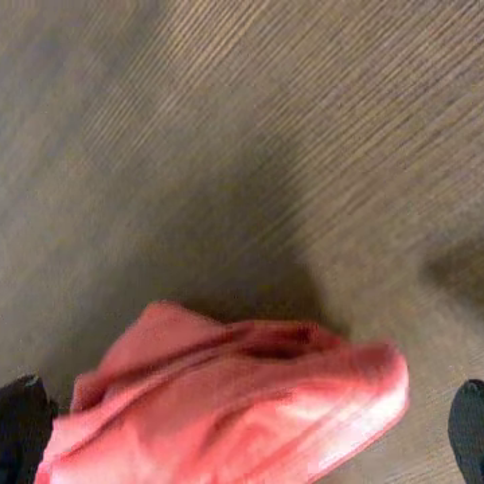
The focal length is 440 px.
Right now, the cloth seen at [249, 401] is 5 centimeters from the gripper tips.
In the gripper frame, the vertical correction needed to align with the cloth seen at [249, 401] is 3 centimeters down.
